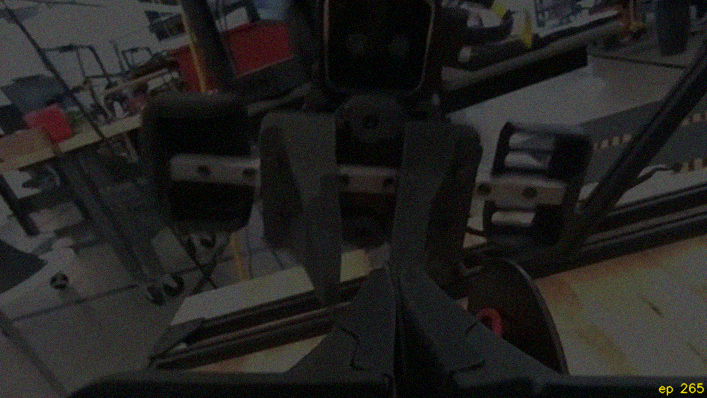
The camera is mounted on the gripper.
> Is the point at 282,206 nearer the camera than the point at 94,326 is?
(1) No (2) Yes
(2) Yes
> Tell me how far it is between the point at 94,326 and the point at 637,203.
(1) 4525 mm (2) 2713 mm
(2) 2713 mm
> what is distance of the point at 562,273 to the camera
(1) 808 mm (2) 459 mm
(2) 459 mm
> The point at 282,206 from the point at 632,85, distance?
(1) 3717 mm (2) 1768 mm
(1) 3717 mm
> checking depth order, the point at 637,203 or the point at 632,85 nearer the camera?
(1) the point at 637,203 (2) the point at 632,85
(1) the point at 637,203
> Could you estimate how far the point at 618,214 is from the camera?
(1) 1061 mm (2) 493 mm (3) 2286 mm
(2) 493 mm
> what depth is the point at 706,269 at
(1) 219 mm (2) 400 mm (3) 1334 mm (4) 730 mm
(2) 400 mm
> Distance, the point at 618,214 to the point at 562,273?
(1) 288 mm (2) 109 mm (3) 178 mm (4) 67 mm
(2) 109 mm
